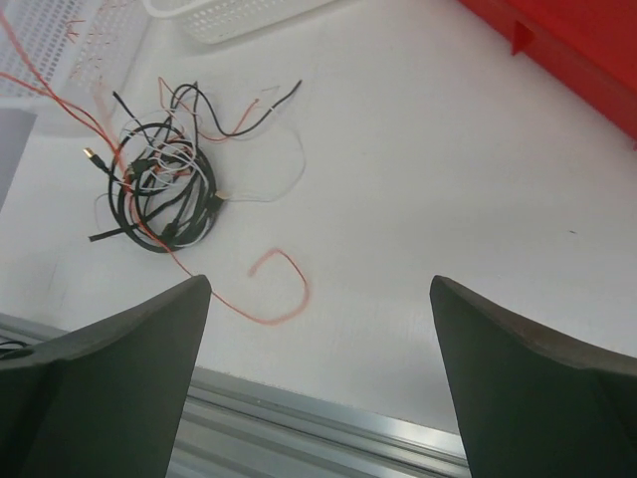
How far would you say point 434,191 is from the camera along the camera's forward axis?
1.260 feet

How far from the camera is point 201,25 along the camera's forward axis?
531 millimetres

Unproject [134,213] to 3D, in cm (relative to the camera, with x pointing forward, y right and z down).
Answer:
(53.1, -25.4, -4.2)

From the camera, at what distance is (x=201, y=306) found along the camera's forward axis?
144 millimetres

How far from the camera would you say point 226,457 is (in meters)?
0.392

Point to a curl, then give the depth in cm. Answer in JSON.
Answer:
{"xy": [306, 290], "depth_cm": 40.9}

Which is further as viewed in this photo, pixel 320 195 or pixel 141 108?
pixel 141 108

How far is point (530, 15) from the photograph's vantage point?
1.045 feet

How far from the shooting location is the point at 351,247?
403 millimetres

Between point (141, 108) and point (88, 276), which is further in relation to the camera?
point (141, 108)

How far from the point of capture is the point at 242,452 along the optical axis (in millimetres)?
387

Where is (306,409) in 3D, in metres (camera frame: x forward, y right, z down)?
(0.376, -0.013, 0.161)

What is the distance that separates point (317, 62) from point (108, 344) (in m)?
0.483

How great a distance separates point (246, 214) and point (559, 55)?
351 mm

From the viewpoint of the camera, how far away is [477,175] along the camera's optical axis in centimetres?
37.2

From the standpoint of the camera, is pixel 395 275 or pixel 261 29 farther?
pixel 261 29

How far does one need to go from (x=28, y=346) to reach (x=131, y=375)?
0.603 meters

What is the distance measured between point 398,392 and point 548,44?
0.323 m
